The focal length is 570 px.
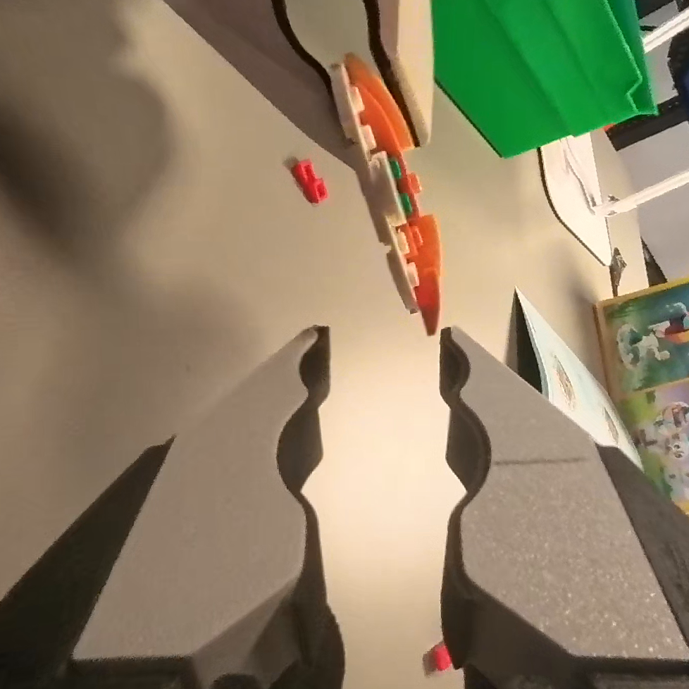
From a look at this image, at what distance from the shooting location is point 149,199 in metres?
0.180

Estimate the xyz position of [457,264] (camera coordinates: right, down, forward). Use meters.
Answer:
(0.066, -0.044, 0.324)

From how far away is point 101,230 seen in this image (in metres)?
0.165

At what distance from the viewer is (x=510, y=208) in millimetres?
410

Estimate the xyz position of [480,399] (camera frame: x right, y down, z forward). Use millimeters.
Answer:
(26, 11, 104)

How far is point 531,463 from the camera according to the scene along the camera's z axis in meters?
0.087

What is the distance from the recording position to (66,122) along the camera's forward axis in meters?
0.167

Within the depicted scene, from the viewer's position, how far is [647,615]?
2.47 inches

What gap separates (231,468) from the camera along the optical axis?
91mm

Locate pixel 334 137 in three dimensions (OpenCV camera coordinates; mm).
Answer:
(-1, -52, 151)

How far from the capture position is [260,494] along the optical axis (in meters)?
0.085

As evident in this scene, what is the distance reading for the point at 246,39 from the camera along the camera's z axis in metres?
0.138
